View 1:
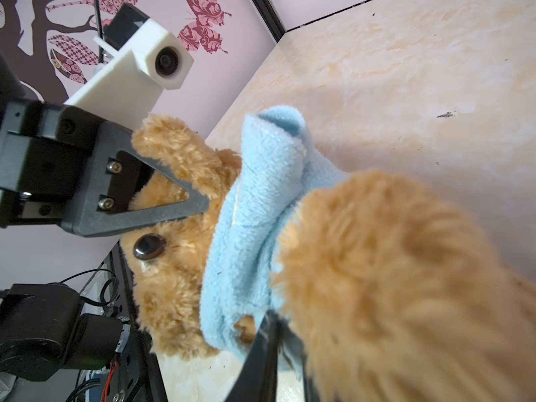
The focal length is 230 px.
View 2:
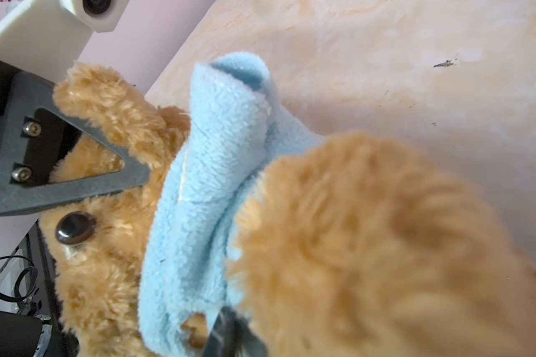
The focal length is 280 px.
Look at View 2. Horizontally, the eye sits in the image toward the left.
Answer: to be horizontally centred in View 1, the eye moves right.
